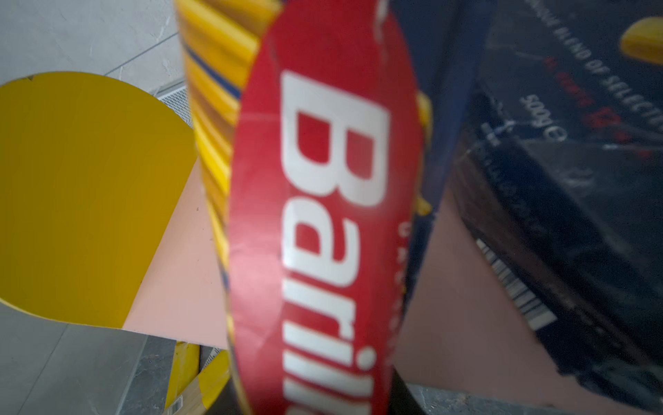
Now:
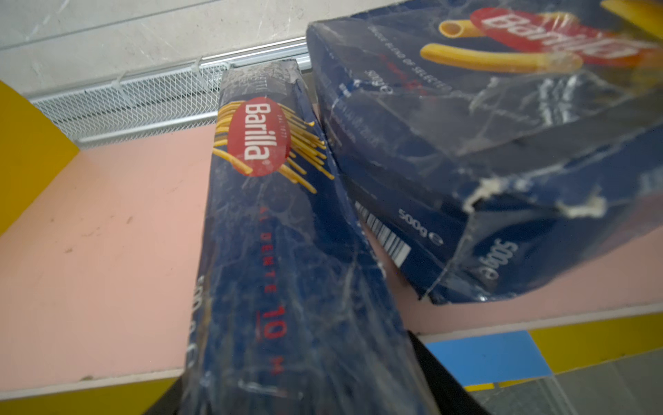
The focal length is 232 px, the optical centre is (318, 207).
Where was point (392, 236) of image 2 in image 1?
[528, 294]
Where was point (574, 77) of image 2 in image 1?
out of view
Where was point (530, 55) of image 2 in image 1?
out of view
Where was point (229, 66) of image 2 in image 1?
hidden
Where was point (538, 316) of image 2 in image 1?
out of view
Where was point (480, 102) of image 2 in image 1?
out of view
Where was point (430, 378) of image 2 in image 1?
on the gripper
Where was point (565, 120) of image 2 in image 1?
out of view
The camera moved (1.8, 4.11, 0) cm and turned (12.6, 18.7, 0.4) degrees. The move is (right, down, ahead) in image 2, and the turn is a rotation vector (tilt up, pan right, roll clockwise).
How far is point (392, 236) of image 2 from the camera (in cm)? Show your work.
Match in image 1: (528, 294)
Lens distortion: small
Corrected for the turn = (528, 294) rotated by (-12.6, -18.7, -0.4) degrees = (432, 331)
Disparity in y = 331 − 236 = 95 px
Pixels from centre = 331 − 207 = 124 px
Depth = (focal length × move down − pixels from centre × move ahead) ÷ disparity = (232 × 4.11 − 124 × 0) ÷ 95 = (953.52 − 0) ÷ 95 = 953.52 ÷ 95 = 10.0 cm
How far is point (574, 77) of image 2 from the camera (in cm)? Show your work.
Match in image 1: out of view, so can't triangulate
Depth by eye ≈ 8.1 cm
